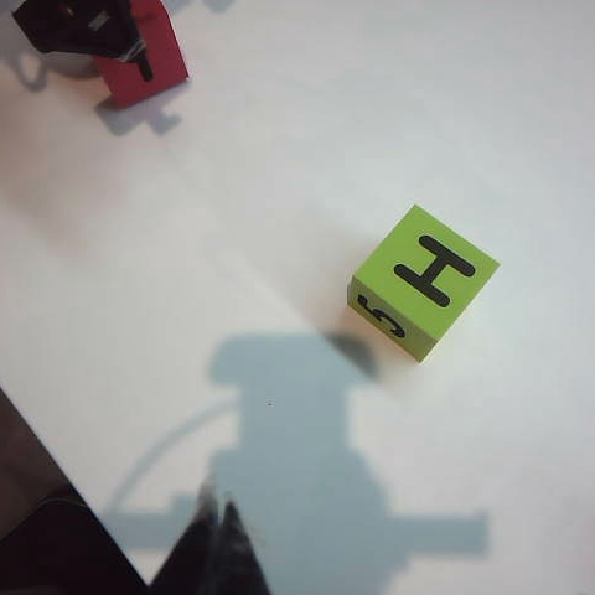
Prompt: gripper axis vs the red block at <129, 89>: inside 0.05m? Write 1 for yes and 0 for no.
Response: 0

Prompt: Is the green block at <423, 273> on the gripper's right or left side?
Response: right

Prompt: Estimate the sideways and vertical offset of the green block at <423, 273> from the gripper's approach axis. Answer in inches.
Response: 3.1in right, then 2.1in down

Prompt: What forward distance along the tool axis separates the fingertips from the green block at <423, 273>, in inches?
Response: 7.1in

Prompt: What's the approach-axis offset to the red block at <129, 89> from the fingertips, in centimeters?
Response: 31.4cm

